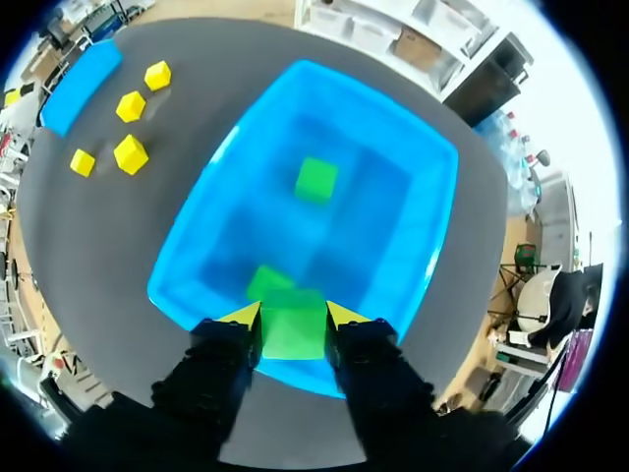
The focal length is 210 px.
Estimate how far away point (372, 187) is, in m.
0.20
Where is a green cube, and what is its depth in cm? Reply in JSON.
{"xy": [317, 174], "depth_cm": 16.3}
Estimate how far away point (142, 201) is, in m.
0.18
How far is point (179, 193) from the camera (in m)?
0.19
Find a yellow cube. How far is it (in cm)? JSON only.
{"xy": [136, 152], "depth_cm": 16.3}
